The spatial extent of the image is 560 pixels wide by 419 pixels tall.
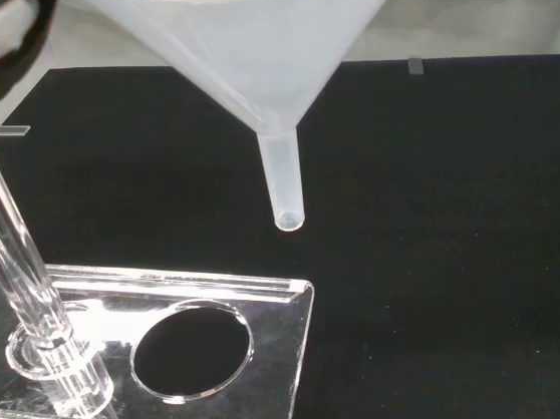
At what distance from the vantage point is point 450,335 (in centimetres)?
45.3

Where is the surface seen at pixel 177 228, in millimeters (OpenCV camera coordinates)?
(-96, 17, 575)

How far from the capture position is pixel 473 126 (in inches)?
26.05

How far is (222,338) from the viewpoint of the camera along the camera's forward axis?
9.31 inches

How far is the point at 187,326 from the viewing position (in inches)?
9.56

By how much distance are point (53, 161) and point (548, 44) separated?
825 mm

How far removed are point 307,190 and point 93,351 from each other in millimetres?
383

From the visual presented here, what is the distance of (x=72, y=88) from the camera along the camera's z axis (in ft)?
2.653

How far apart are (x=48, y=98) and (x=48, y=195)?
0.701 ft

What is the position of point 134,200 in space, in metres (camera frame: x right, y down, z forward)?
(-0.144, -0.008, 0.613)

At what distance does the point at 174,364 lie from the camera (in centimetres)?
22.8

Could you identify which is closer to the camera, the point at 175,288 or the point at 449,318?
the point at 175,288

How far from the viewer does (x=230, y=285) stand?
0.841ft

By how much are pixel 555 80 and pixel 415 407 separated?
48.1 centimetres

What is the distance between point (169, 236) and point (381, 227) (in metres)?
0.195

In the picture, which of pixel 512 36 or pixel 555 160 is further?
pixel 512 36

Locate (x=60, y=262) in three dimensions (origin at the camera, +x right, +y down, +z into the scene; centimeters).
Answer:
(-19.5, 4.7, 55.4)

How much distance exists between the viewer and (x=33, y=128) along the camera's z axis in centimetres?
73.8

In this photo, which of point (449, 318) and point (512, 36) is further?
point (512, 36)

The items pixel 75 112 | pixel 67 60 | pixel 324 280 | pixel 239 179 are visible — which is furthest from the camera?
pixel 67 60

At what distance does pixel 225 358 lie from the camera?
0.228 metres

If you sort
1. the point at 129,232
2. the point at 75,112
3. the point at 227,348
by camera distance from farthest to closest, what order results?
1. the point at 75,112
2. the point at 129,232
3. the point at 227,348

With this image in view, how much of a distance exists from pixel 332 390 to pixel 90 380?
0.233 meters
